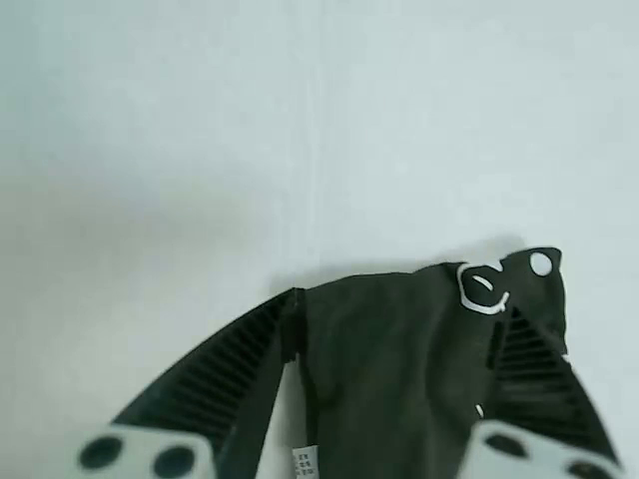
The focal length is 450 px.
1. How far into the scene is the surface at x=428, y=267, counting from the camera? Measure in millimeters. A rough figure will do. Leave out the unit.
231
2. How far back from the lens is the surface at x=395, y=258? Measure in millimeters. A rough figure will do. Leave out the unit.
240
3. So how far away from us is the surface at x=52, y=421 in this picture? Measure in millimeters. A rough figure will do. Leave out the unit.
210
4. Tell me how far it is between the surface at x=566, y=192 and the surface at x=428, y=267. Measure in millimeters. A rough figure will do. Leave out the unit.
96
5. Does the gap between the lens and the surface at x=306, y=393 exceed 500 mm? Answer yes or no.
no
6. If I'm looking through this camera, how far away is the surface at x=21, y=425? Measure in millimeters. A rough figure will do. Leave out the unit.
210
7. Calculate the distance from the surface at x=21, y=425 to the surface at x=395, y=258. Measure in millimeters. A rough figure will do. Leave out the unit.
198
